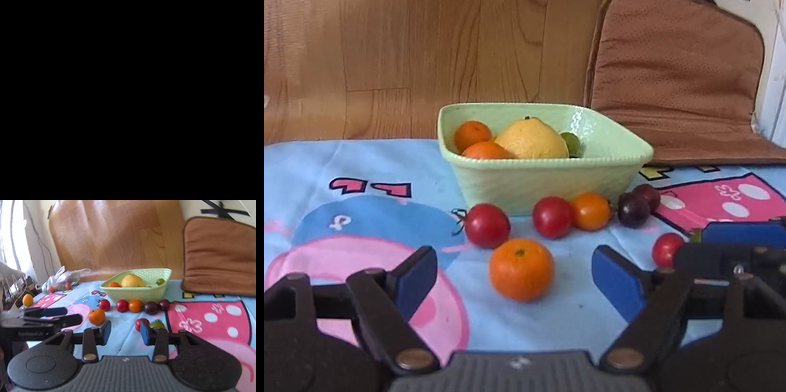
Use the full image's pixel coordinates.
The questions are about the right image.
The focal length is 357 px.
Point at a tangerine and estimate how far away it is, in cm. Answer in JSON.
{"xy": [521, 269], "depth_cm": 18.3}
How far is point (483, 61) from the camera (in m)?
0.45
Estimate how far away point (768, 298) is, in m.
0.07
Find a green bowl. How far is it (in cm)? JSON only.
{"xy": [549, 176], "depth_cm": 24.6}
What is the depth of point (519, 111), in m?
0.39
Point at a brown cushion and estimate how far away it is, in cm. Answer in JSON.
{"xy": [678, 80], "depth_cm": 50.8}
